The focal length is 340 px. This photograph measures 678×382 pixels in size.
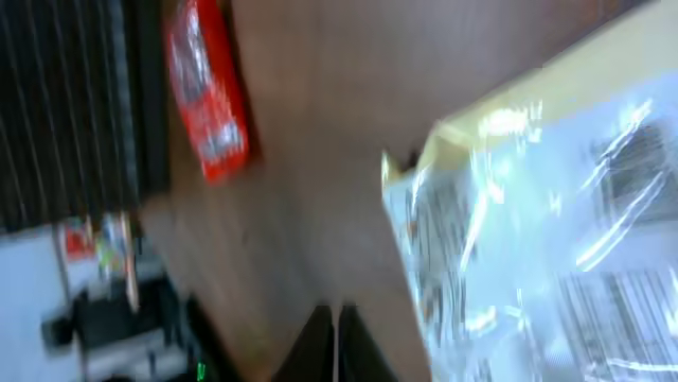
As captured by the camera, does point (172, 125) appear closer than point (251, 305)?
No

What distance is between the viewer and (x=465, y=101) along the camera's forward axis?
0.144m

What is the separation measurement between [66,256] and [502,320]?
8.809 feet

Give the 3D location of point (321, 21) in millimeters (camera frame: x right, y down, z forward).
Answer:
(-9, -101, 207)

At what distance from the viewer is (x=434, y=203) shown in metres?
0.154

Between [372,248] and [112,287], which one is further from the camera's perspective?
[112,287]

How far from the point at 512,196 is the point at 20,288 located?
3017 millimetres

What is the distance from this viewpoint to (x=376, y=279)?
205mm

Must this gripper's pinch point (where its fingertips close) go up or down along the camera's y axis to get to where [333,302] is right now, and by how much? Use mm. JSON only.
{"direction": "down", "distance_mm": 46}

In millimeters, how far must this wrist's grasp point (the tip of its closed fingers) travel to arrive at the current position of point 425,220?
78

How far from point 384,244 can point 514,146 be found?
0.299 feet

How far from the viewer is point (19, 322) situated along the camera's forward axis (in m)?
2.253

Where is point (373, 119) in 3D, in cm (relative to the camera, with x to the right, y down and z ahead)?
(2.0, -3.8, 18.7)

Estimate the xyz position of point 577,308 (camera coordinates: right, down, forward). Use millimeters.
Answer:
(87, 42, 122)

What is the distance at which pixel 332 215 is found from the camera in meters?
0.229

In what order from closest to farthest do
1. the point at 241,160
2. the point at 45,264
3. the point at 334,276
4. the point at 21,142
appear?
the point at 334,276 → the point at 241,160 → the point at 21,142 → the point at 45,264

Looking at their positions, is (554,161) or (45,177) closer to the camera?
(554,161)

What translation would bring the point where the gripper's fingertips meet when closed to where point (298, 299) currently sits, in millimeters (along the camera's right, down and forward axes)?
(-31, 56, 189)

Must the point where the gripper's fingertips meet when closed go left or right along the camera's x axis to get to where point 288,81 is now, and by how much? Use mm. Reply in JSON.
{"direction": "left", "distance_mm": 33}

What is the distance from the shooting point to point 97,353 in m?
2.522

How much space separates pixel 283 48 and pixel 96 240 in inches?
91.26

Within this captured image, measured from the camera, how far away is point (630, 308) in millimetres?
110

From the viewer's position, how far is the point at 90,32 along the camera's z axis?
1.394 feet

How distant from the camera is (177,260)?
596mm

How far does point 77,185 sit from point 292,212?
390 mm

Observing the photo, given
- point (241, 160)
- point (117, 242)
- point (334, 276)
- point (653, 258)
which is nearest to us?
point (653, 258)

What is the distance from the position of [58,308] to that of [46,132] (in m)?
2.659
